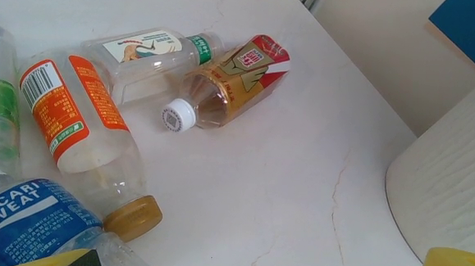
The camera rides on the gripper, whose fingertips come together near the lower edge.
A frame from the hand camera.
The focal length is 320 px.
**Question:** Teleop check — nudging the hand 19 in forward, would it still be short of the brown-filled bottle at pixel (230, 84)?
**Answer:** no

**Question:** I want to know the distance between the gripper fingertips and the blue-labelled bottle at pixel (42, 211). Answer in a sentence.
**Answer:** The gap from the gripper tips to the blue-labelled bottle at pixel (42, 211) is around 5.8 in.

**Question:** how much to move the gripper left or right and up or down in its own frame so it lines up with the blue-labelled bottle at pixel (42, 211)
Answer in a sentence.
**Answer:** In the gripper's frame, pointing the fingers straight at the blue-labelled bottle at pixel (42, 211) calls for a shift of 4.8 in left and 1.5 in down.

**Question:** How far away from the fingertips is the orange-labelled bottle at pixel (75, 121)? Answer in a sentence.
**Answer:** The distance separating the orange-labelled bottle at pixel (75, 121) from the fingertips is 7.7 in.

